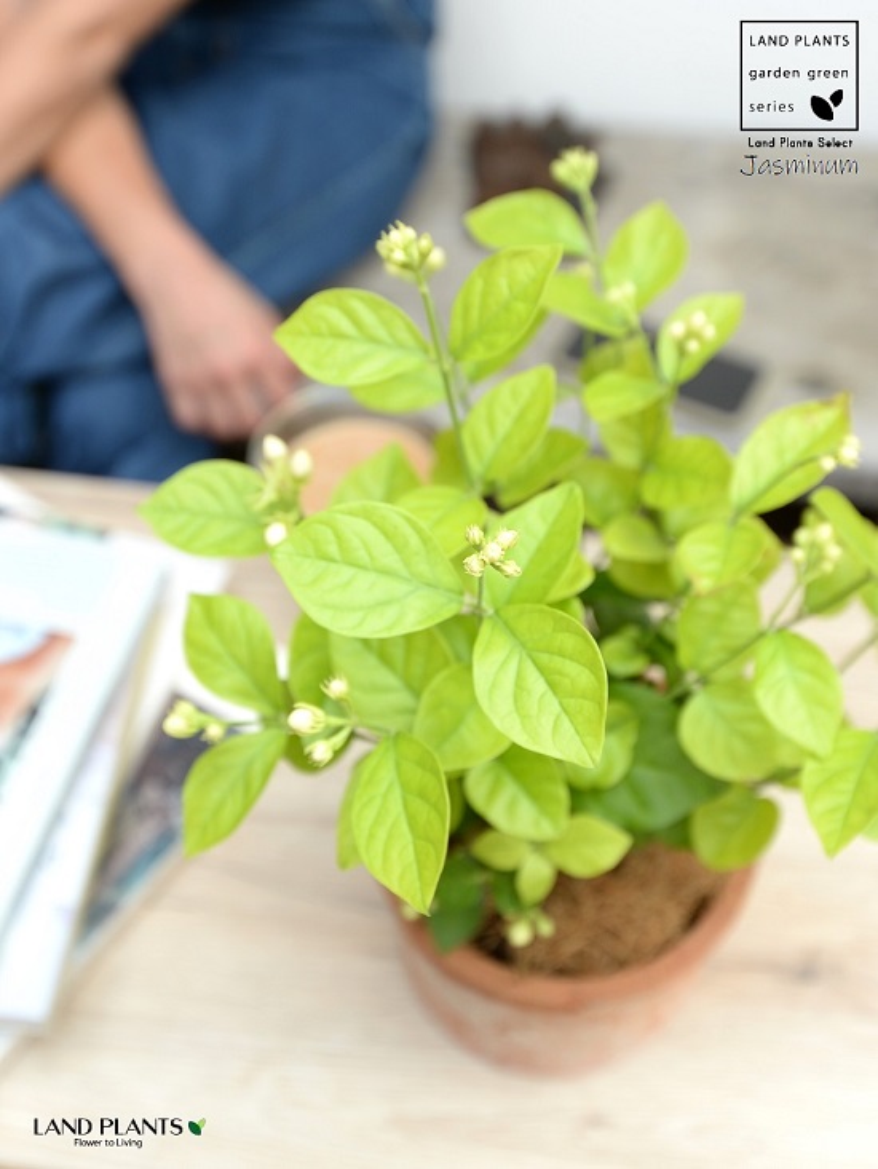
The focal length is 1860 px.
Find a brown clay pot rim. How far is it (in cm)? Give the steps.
Position in the image: (585, 986)
Edge pixels: (454, 979), (728, 925)
Span in pixels = sqrt((728 - 454)^2 + (979 - 925)^2) = 279 px
Real span: about 13.1 cm
Depth = focal length * real span / span in pixels = 1860 * 13.1 / 279 = 87.3 cm
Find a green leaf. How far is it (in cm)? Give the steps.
Position in the image: (369, 572)
Edge pixels: (276, 548), (462, 594)
Span in pixels = sqrt((462 - 276)^2 + (594 - 548)^2) = 192 px
Real span: about 6.8 cm
Depth = focal length * real span / span in pixels = 1860 * 6.8 / 192 = 65.9 cm
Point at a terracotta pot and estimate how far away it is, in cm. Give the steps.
Position in the image: (562, 1003)
Edge pixels: (435, 1013), (709, 955)
Span in pixels = sqrt((709 - 435)^2 + (1013 - 955)^2) = 280 px
Real span: about 13.4 cm
Depth = focal length * real span / span in pixels = 1860 * 13.4 / 280 = 89.0 cm
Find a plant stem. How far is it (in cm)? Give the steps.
Position in the image: (444, 374)
Edge pixels: (419, 272), (473, 489)
Span in pixels = sqrt((473 - 419)^2 + (489 - 272)^2) = 224 px
Real span: about 8.6 cm
Depth = focal length * real span / span in pixels = 1860 * 8.6 / 224 = 71.4 cm
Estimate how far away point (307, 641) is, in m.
0.765
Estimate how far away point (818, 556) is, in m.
0.749
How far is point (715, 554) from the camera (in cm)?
74.1
